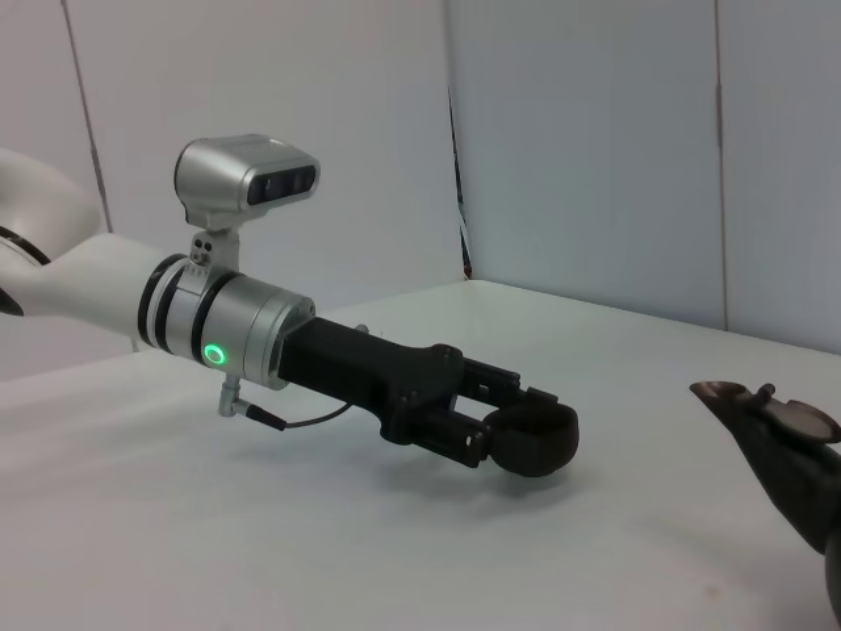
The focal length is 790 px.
<question>For an observer opposite the camera and looking at it, does the teacup appear to the right of the spout?</question>
<answer>yes</answer>
<question>Sweeping the teacup farther from the spout: fingers go on which side of the teacup, left or right, in the camera view?</question>
<answer>right</answer>
